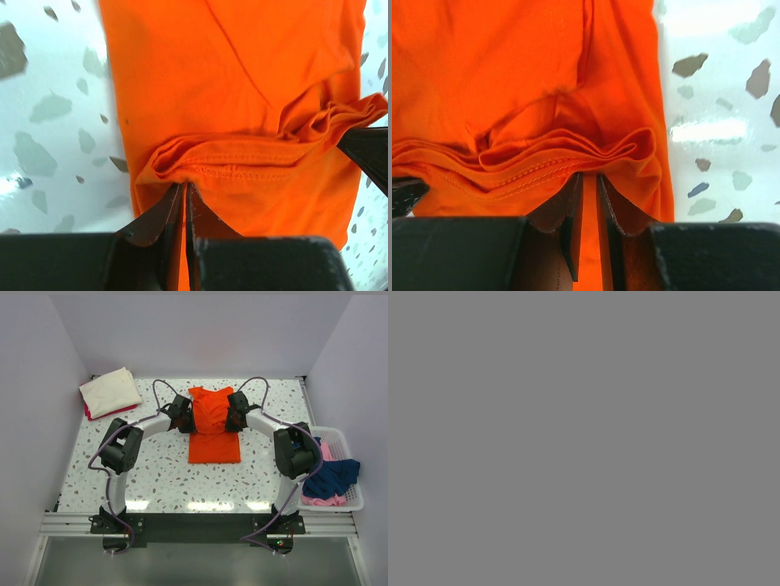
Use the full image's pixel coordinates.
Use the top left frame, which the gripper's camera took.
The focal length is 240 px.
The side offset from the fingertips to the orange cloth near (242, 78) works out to 3.6 centimeters to the right.
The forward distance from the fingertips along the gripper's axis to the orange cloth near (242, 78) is 4.8 centimeters.
